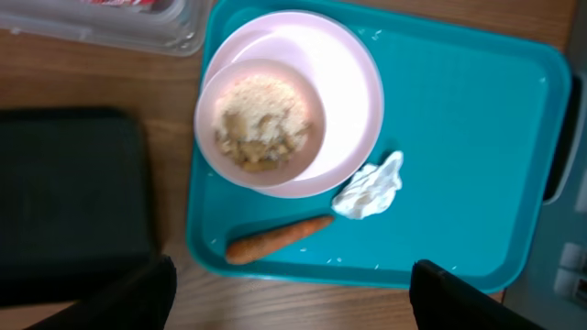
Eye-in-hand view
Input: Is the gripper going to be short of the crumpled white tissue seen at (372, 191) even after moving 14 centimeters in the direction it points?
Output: yep
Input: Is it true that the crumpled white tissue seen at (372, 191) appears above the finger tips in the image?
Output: yep
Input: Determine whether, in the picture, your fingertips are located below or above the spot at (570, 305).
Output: above
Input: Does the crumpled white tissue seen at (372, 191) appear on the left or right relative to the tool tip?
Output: right
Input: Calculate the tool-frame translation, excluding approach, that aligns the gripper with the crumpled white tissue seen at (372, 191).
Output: right 8.6 centimeters, down 9.7 centimeters
